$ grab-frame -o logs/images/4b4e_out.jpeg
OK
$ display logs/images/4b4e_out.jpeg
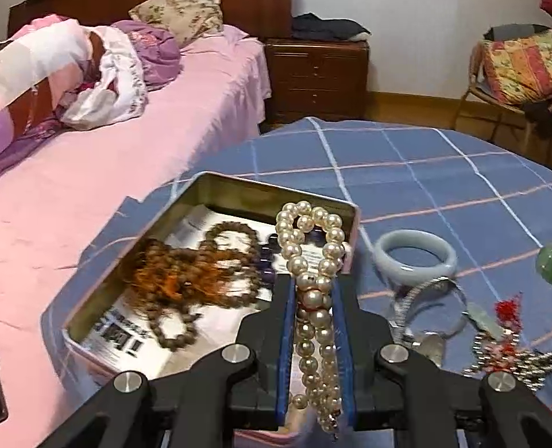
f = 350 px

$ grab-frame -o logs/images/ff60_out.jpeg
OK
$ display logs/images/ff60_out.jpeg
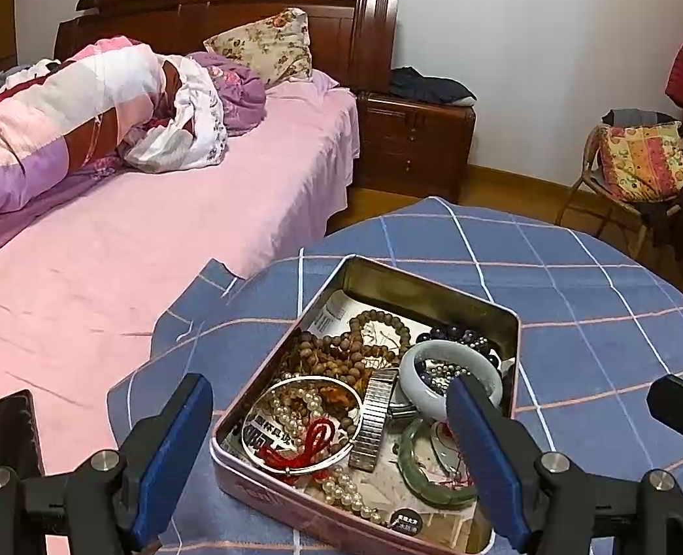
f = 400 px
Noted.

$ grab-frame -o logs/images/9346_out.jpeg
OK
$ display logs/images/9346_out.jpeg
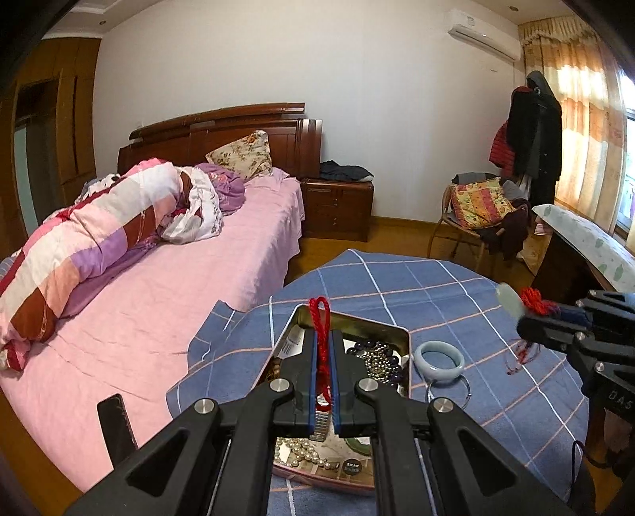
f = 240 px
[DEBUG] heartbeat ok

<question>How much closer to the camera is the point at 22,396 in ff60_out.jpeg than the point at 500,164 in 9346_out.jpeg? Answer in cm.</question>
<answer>112.4 centimeters.</answer>
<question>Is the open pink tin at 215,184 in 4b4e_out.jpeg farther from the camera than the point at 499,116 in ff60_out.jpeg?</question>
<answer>No.</answer>
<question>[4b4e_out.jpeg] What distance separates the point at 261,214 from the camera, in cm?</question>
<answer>Roughly 32.6 centimeters.</answer>
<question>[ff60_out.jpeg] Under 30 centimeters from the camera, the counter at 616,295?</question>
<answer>No.</answer>
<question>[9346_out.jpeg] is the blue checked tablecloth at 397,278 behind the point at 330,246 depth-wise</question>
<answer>No.</answer>
